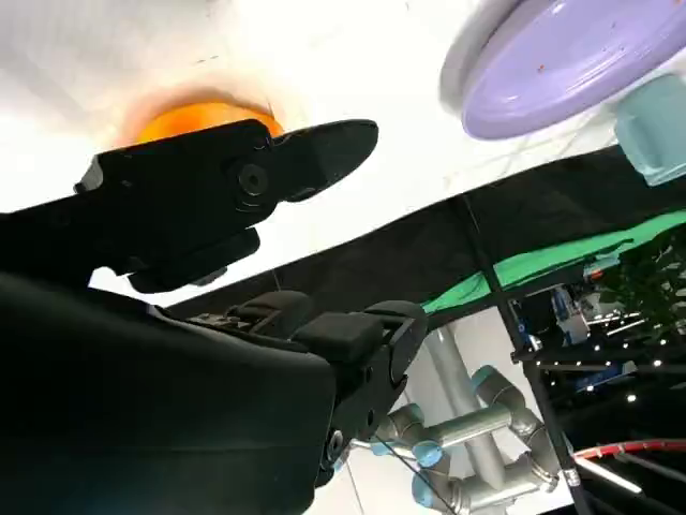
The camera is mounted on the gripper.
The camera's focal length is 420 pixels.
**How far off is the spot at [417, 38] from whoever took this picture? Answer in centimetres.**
25.1 centimetres

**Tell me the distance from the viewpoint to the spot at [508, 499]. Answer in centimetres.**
164.8 centimetres

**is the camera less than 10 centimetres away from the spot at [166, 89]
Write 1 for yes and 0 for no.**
0

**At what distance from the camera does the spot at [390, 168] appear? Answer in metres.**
0.423 metres

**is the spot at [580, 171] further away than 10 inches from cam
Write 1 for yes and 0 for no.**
1

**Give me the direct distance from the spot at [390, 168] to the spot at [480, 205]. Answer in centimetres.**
57.1 centimetres

